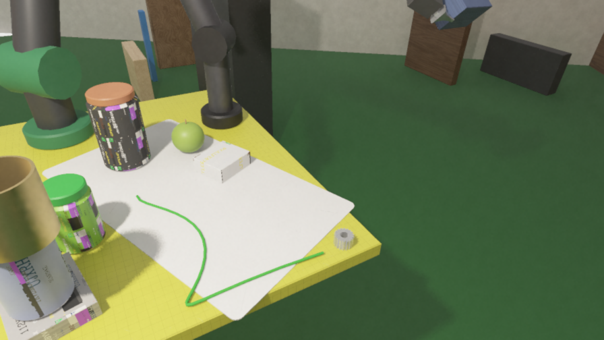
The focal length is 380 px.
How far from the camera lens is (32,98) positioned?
77.4 cm

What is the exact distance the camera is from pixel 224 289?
1.710 ft

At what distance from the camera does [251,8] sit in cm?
170.5

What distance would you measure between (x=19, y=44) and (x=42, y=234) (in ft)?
1.741

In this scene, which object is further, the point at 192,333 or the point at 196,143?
the point at 196,143

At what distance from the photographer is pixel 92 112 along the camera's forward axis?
67.9cm

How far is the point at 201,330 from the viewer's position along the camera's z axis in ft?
1.623

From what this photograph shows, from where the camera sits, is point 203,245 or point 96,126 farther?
point 96,126

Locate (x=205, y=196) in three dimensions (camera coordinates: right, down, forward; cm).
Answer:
(-17.4, 4.8, 69.4)

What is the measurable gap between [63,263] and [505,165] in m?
2.239

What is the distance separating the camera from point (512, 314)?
1.358 meters

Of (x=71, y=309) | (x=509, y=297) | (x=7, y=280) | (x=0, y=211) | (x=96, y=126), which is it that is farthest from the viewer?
(x=509, y=297)

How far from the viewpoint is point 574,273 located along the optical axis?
1.523 meters

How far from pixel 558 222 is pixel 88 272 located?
6.362 feet

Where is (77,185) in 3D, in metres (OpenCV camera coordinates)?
(-0.316, 0.021, 0.539)

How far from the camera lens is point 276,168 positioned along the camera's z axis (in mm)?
776

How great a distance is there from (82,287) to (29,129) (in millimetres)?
497
